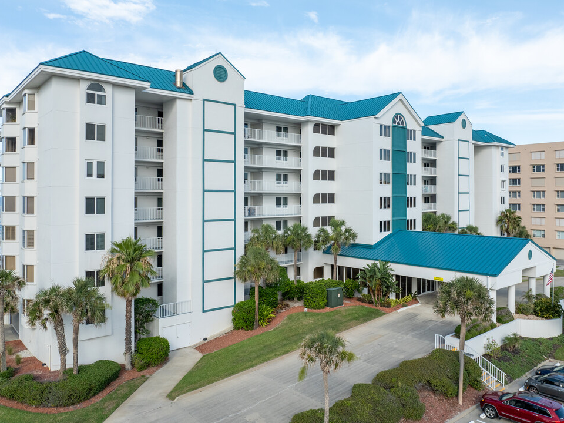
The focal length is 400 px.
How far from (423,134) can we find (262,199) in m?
26.8

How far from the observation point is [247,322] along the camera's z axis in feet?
108

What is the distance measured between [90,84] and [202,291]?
1752cm

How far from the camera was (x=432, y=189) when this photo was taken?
189 feet

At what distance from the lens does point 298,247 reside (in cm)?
3969

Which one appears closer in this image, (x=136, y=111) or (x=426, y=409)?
(x=426, y=409)

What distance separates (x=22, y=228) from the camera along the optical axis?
29.6 meters

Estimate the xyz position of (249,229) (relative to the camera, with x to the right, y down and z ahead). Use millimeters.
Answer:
(-3228, 1804, 40277)

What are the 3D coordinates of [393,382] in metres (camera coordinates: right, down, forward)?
(5.81, 8.93, 20.84)

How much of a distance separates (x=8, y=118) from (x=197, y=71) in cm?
1593

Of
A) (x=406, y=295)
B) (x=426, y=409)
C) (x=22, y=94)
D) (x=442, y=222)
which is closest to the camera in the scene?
(x=426, y=409)

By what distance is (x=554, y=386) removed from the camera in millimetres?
22413

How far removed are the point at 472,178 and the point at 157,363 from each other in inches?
2023

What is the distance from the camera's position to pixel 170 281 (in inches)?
1283

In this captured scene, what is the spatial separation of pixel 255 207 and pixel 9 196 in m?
20.8

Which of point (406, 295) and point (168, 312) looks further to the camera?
point (406, 295)

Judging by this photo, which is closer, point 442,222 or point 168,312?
point 168,312

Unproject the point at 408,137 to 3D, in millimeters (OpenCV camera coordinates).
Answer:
(15008, -8854, 47583)

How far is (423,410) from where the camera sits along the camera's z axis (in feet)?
64.7

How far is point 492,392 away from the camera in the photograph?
21251 mm

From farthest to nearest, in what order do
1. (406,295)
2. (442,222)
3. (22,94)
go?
(442,222)
(406,295)
(22,94)

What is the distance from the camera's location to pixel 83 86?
1056 inches

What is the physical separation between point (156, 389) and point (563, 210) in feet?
262
